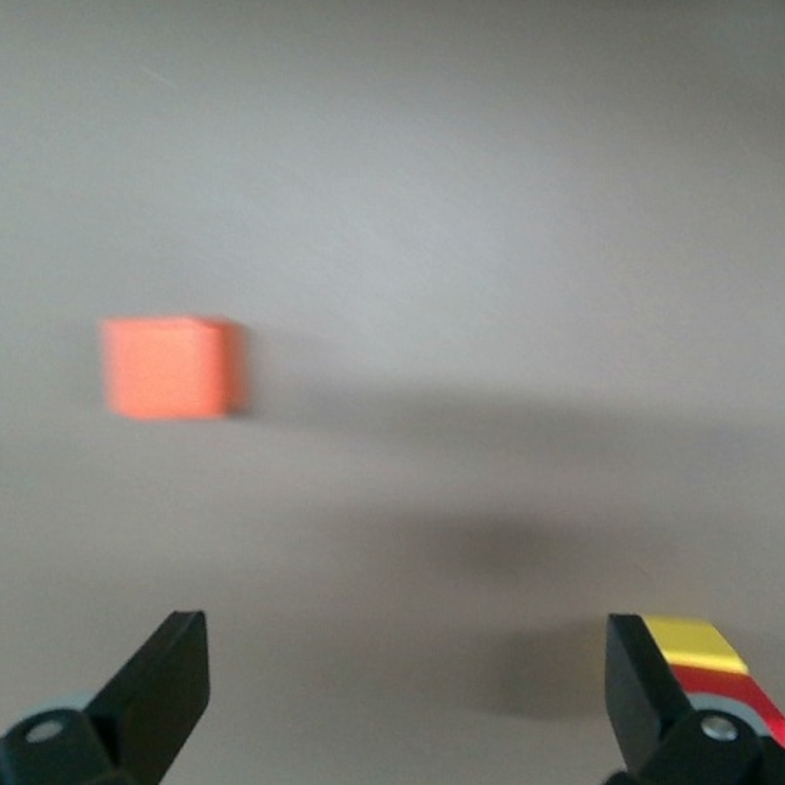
Is the gripper more to the left than the red block at (700, 680) is?
(A) No
(B) Yes
B
left/right + up/down from the gripper axis to the orange block at (172, 366)
(A) 135 mm right and 49 mm up
(B) 135 mm left and 49 mm up
(C) 135 mm right and 49 mm down
(D) 135 mm left and 49 mm down
B
remaining TCP advance to the red block at (700, 680)?
(A) 119 mm
(B) 184 mm
B
Forward gap along the gripper's axis between gripper tips and the orange block at (172, 366)?
(A) 192 mm
(B) 736 mm
(C) 376 mm
(D) 98 mm
A
how far up or down should you move the gripper, in its own frame, to line up on the red block at (700, 680)?
(A) 118 mm down
(B) 118 mm up
A
